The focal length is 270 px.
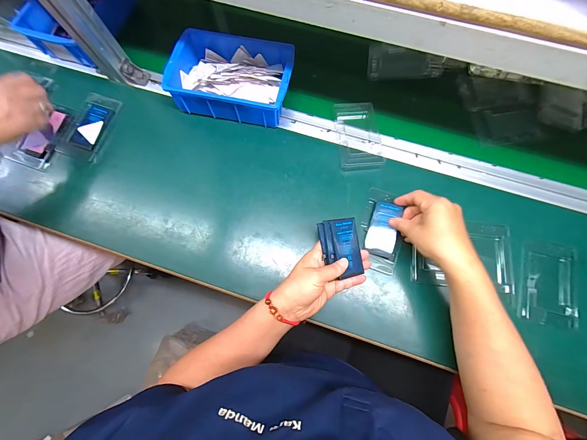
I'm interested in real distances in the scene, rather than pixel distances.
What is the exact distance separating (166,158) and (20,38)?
433 millimetres

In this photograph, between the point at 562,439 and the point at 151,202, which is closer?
the point at 562,439

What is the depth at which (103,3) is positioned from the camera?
1.723 ft

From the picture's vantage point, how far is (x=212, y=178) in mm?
472

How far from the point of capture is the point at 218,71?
45.6 cm

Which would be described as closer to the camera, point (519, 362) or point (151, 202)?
point (519, 362)

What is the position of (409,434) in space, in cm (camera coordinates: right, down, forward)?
(10.8, 19.9, 25.2)

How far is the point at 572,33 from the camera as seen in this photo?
26.2 cm

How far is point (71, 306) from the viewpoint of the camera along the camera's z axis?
3.516 ft

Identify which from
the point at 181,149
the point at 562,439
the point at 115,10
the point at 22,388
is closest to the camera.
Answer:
the point at 562,439

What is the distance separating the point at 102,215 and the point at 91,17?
311 millimetres

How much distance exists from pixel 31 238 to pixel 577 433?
4.246ft

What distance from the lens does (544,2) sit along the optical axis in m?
0.269

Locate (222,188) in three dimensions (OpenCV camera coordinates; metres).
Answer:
(-0.122, -0.054, 0.467)

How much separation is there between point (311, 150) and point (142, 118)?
326 millimetres

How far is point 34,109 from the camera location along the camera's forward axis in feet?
1.380

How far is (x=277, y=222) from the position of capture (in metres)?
0.451

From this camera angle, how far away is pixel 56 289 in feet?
2.031

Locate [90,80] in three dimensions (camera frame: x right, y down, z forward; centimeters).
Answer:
(-39.7, -27.3, 53.2)

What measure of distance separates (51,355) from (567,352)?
1664 mm

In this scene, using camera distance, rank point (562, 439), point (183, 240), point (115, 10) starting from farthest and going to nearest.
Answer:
point (115, 10)
point (183, 240)
point (562, 439)

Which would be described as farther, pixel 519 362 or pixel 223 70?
pixel 223 70

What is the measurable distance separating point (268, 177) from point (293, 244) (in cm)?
12.6
